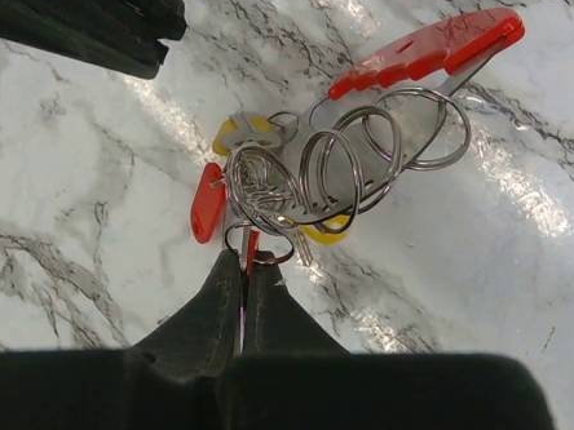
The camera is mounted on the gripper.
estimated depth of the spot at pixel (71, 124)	10.5 inches
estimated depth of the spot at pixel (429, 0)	8.7 inches
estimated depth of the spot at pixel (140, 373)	1.6 inches
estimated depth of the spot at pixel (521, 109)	8.7 inches
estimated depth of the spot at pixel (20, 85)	10.5 inches
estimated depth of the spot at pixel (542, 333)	9.4 inches
